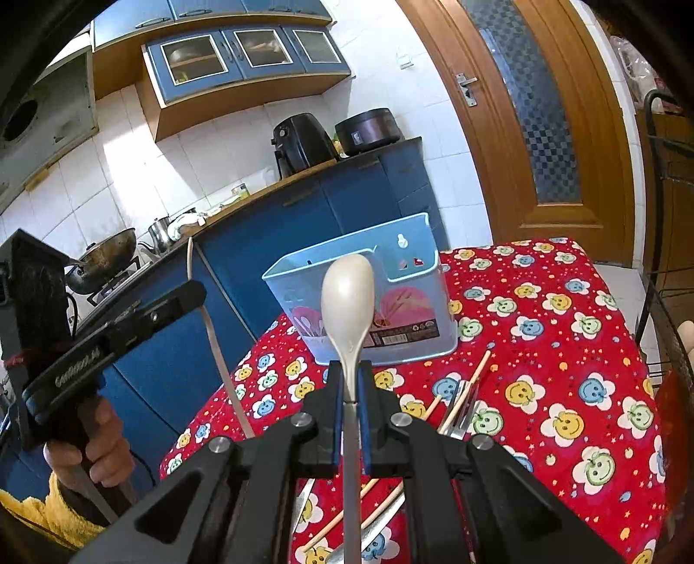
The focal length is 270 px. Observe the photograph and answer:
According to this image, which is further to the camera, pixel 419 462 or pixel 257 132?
pixel 257 132

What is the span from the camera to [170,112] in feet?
2.157

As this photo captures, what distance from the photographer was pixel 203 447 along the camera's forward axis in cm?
6.0

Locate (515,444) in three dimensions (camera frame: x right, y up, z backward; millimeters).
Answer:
(133, -113, -158)

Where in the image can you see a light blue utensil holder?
[391, 278]

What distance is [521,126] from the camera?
83.9cm

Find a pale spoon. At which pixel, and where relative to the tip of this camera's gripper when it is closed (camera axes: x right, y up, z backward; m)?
[347,300], offset (-0.001, 0.037, 0.005)

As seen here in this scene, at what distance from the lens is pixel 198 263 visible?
0.627 m

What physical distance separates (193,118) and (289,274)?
117.4 cm

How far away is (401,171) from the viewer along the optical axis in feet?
3.868

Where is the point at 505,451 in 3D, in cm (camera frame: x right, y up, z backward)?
(4.7, -4.5, -6.0)

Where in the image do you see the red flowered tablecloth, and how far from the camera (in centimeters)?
(542, 347), 21.6 centimeters

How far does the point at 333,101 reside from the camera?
1368 mm

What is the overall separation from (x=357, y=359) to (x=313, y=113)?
69.36 inches

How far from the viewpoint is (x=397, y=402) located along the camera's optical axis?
9.2cm

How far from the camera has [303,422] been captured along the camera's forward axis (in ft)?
0.254

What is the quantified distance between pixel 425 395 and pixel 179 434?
0.730 meters

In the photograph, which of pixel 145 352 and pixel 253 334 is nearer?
pixel 145 352

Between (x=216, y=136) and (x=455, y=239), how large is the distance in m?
1.476

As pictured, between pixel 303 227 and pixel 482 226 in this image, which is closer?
pixel 303 227
